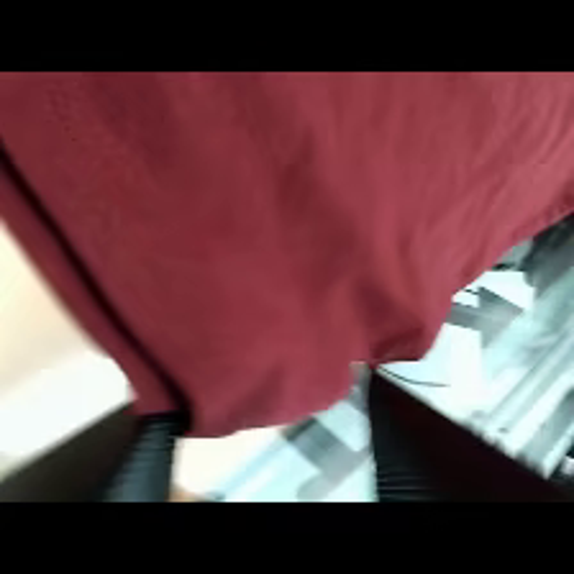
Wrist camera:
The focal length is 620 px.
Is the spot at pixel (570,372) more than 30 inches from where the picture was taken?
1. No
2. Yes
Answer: 1.
